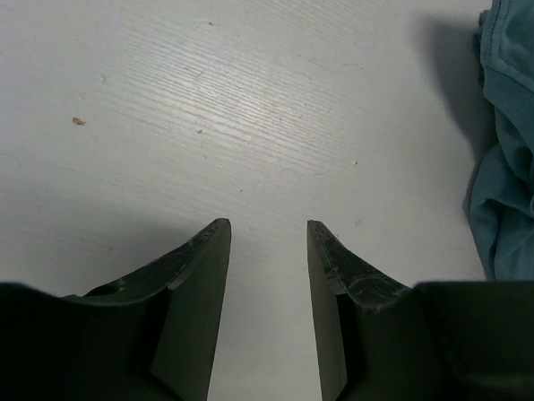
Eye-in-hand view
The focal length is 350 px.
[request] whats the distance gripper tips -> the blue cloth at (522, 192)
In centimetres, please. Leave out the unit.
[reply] 23.2
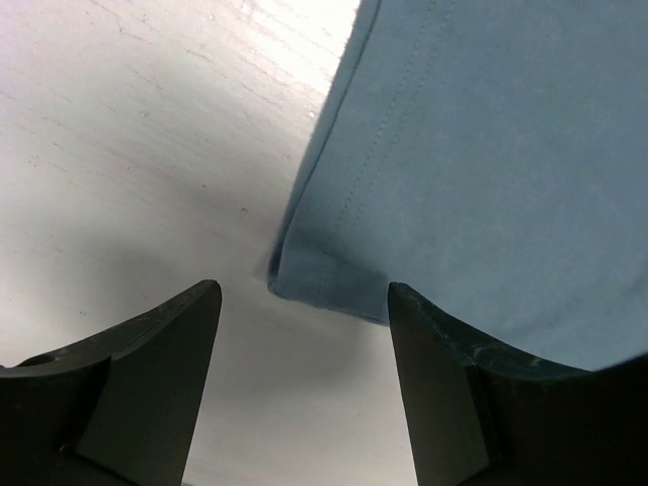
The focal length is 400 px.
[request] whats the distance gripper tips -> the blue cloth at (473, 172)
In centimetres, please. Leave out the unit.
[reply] 7.9
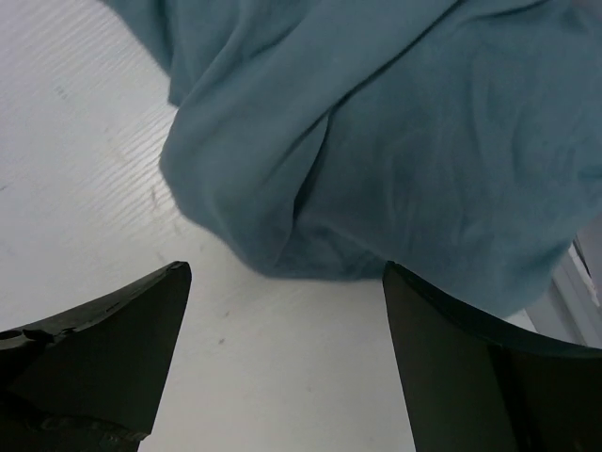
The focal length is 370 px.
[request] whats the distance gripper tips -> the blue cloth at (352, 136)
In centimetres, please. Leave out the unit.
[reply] 10.9
